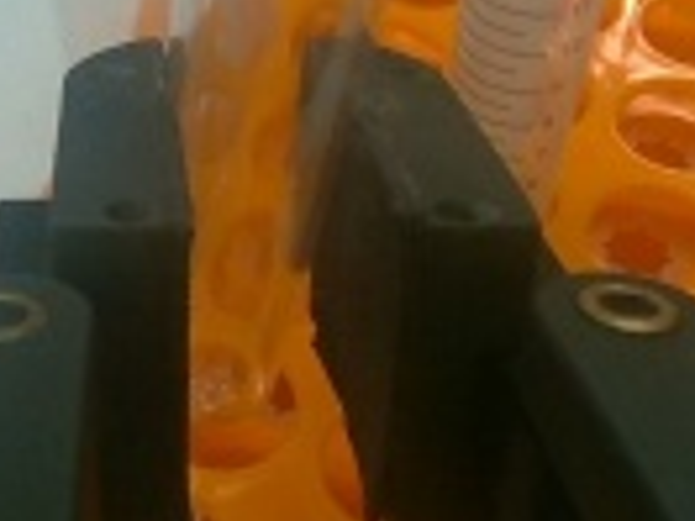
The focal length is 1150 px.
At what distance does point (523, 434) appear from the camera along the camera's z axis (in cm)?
8.4

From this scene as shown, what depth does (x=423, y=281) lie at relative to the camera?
81 mm

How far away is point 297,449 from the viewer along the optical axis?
142 mm

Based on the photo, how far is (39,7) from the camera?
262 mm

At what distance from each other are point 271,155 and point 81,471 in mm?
31

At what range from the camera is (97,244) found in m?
0.077

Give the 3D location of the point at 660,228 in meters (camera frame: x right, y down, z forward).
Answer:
(0.043, -0.005, 0.169)

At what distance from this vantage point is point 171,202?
0.080 metres

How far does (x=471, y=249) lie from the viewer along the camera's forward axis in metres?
0.081

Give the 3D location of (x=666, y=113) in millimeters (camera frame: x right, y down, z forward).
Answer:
(47, -23, 181)

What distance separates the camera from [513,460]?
0.086m

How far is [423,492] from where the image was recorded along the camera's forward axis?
9.0cm

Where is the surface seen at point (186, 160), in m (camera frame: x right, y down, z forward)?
(-0.012, -0.008, 0.085)
